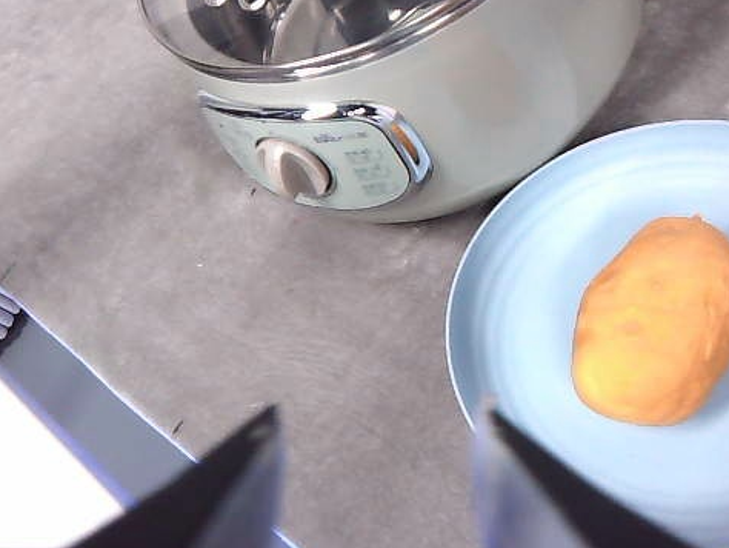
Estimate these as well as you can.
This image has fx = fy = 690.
camera-to-steamer at (491,93) distance	306 mm
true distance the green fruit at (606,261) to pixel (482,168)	Not found
potato in view	Yes
plate position in the image	(520,293)
pixel (368,319) depth from viewpoint	381 mm
